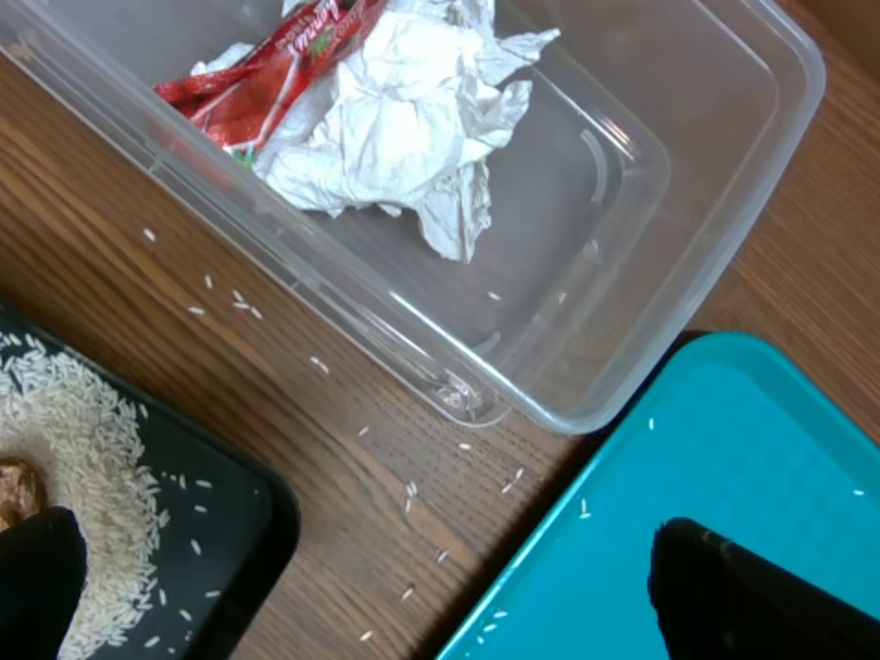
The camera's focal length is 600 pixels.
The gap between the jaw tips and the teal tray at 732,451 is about 295mm.
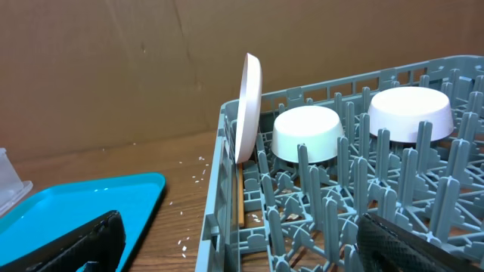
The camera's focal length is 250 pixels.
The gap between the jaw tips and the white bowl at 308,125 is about 282mm.
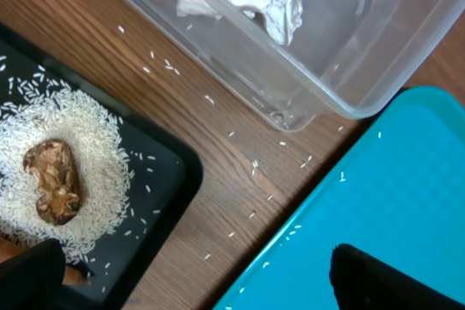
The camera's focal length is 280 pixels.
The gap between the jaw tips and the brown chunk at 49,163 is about 176mm.
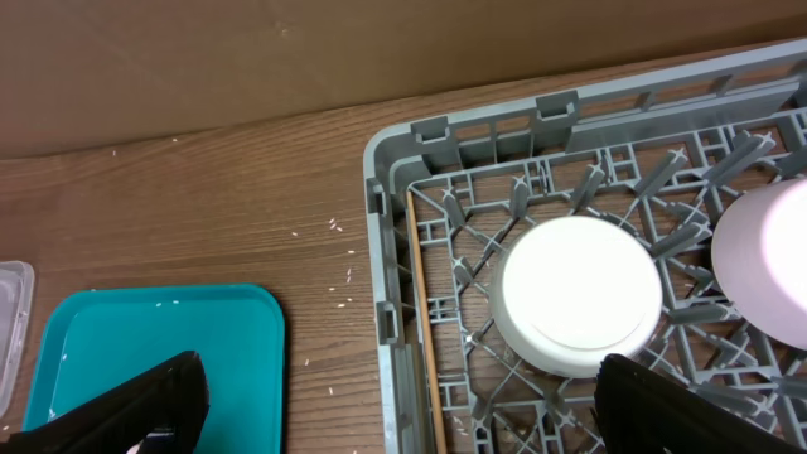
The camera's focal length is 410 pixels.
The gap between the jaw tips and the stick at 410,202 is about 300mm.
